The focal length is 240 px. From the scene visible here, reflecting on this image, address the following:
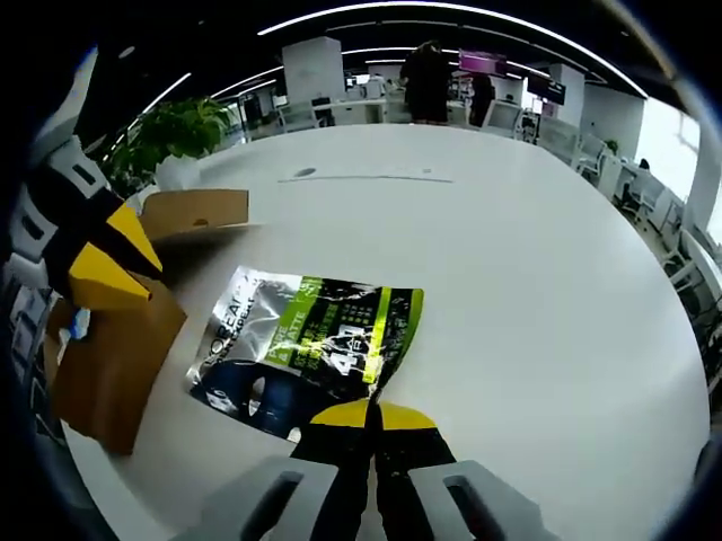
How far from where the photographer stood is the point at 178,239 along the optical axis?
28.5cm

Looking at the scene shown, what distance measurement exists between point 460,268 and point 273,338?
15.8cm

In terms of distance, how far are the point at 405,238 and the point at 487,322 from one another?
0.373 feet

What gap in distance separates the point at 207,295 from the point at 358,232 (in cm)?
16.6

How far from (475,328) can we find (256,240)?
23.9 cm

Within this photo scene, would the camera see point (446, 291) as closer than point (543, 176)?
Yes

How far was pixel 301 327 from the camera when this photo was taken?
15.9 cm

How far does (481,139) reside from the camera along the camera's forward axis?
58.2 centimetres

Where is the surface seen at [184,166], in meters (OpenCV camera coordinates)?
(-0.526, -0.350, 0.447)

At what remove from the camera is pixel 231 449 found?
103 millimetres

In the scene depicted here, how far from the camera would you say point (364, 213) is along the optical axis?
0.263m

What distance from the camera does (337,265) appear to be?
0.673 ft

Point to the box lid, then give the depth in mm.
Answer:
(192, 211), 164 mm

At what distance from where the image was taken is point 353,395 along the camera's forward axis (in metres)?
0.128

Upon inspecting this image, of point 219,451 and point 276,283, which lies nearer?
point 219,451

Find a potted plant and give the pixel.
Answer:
(169, 130)

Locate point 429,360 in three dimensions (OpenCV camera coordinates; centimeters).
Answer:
(3.6, 4.3, 14.1)

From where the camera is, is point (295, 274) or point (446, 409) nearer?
point (446, 409)

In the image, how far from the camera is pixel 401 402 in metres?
0.124
